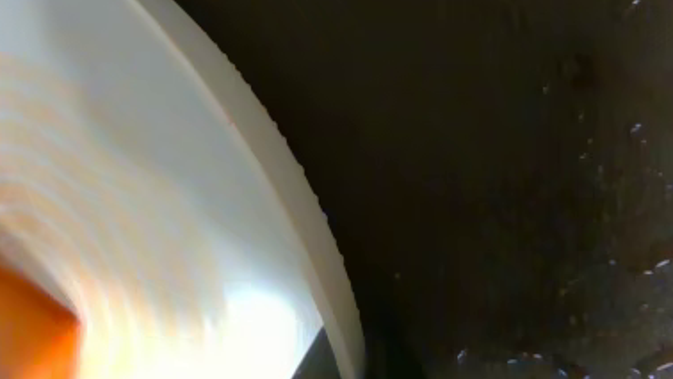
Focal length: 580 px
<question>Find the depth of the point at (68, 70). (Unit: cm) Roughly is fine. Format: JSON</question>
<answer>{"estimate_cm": 11}</answer>
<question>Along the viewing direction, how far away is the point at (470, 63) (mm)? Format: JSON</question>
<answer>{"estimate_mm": 78}</answer>
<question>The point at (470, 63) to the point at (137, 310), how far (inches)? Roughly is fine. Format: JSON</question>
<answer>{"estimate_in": 4}</answer>
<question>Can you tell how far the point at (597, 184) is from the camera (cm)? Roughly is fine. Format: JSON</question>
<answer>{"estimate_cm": 8}</answer>
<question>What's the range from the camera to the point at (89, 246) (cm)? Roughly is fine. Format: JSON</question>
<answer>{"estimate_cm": 13}</answer>
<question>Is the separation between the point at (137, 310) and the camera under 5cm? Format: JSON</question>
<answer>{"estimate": false}</answer>
